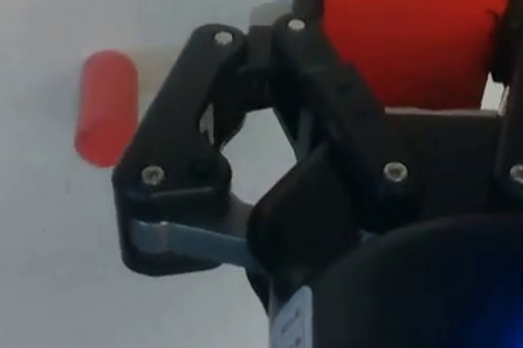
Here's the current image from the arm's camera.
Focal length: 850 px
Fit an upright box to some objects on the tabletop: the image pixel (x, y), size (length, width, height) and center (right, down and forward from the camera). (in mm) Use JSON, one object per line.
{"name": "red cylinder", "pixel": [107, 122], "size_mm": [30, 25, 61], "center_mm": [-78, -36, 423]}

